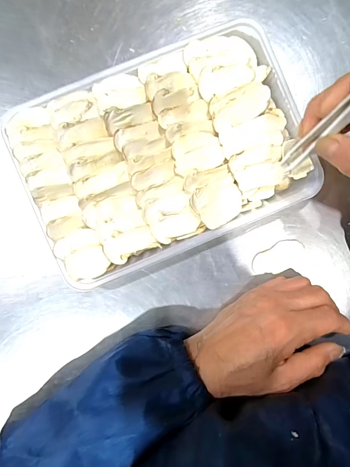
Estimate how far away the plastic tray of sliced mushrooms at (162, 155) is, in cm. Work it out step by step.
Edge pixels: (31, 205), (294, 99)
Physical size ≈ 24.3 cm
Size in pixels = sqrt((294 - 31)^2 + (205 - 99)^2) = 284 px
Focal length ≈ 290 px
Depth = focal length * physical size / size in pixels = 290 * 24.3 / 284 = 24.8 cm
